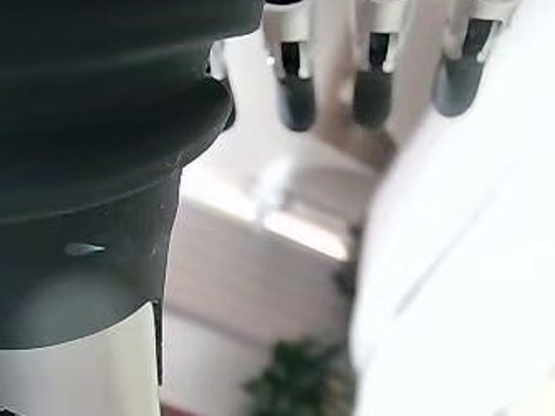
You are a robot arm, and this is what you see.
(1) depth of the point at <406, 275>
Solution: 100.7 centimetres.
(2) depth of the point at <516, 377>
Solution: 57.4 centimetres.
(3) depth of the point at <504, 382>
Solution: 59.2 centimetres.
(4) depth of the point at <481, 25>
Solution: 13.6 centimetres.
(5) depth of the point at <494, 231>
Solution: 75.4 centimetres.
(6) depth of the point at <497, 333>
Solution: 64.3 centimetres.
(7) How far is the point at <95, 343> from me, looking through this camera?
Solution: 6.7 centimetres.
